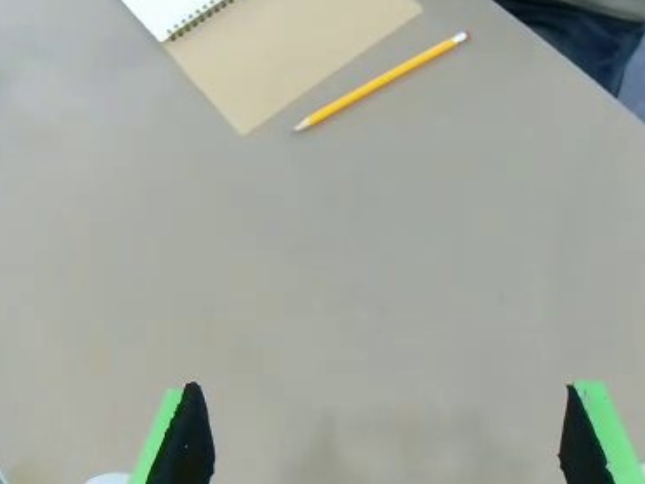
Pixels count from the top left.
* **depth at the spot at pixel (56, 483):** 43.6 centimeters
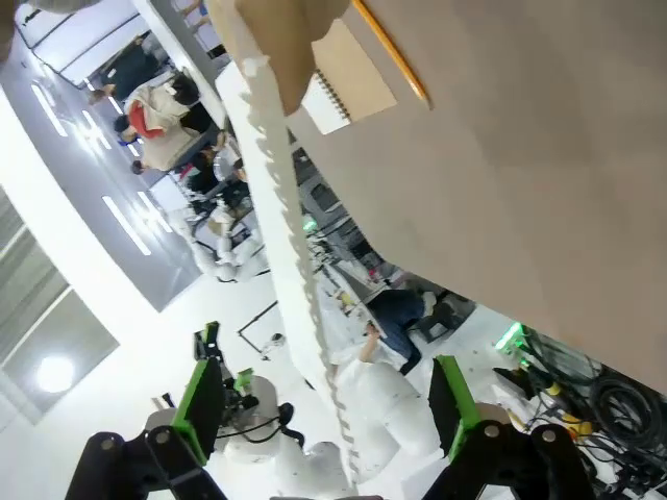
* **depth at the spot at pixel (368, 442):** 83.9 centimeters
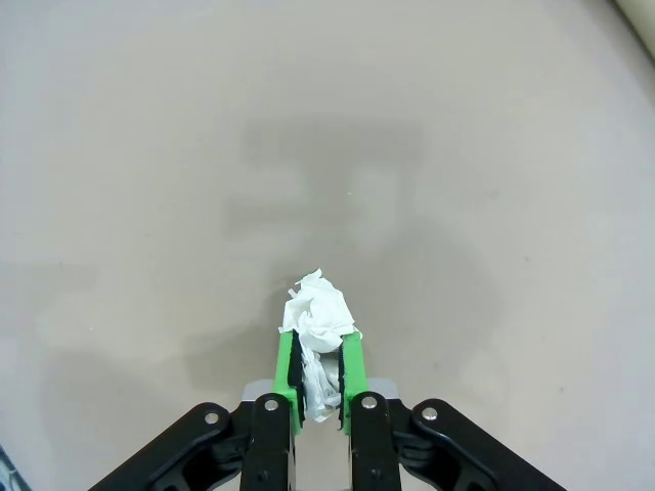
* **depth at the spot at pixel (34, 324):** 16.5 centimeters
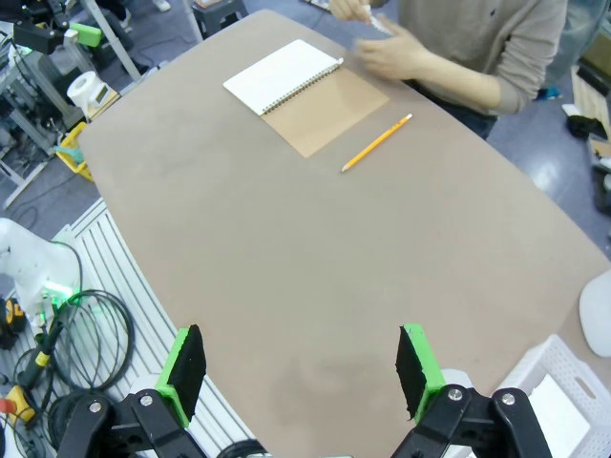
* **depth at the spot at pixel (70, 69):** 188.0 centimeters
